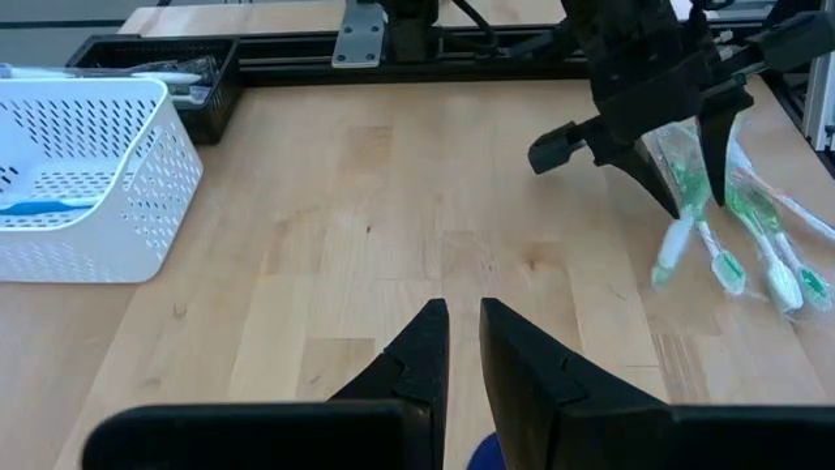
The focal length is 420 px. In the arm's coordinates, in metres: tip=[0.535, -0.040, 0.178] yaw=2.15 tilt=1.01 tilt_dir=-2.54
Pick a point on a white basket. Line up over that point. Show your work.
White basket: at (94, 137)
Where the gripper would land: (449, 454)
Gap right in the picture ≈ -0.303 m
Gap up in the picture ≈ 0.245 m
Picture right, in the arm's axes = (cos(yaw), sin(yaw)) = (cos(2.15), sin(2.15)) = (-0.547, 0.837)
Picture up, in the arm's axes = (-sin(yaw), cos(yaw)) = (-0.837, -0.547)
Move = gap right × picture right + gap up × picture up = -0.303 × (-0.547, 0.837) + 0.245 × (-0.837, -0.547) = (-0.039, -0.388) m
Goal = tip + move = (0.535, -0.040) + (-0.039, -0.388) = (0.496, -0.428) m
Length of the move = √((-0.039)² + (-0.388)²) = 0.390 m
Lined up already (within 0.02 m)? 0.390 ≥ 0.02, so no
